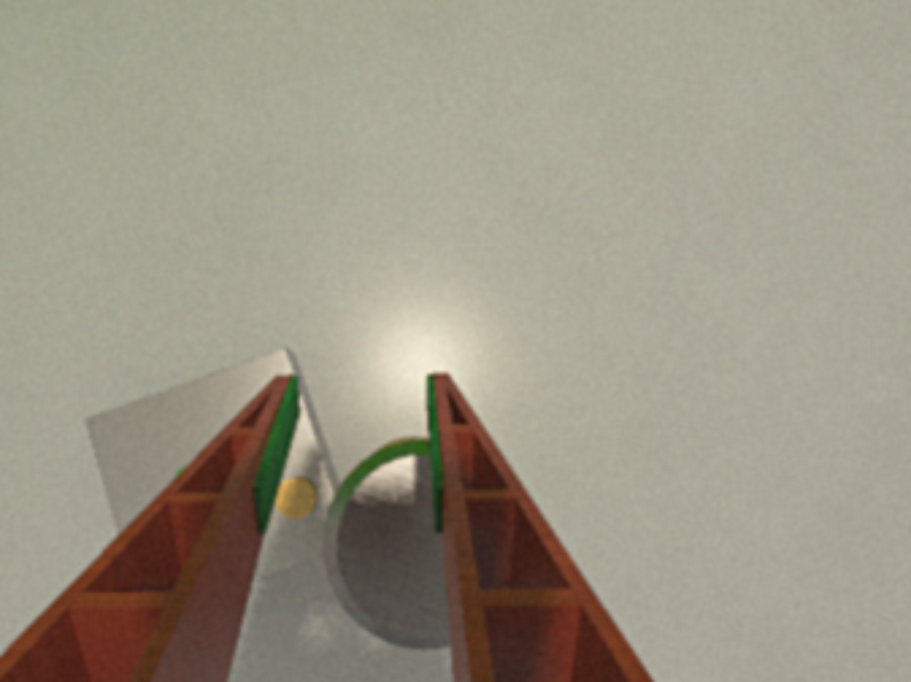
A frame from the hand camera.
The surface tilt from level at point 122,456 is 0°.
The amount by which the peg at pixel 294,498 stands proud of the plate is 1 cm.
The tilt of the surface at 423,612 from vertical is 90°.
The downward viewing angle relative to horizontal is 80°.
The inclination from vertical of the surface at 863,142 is 90°.
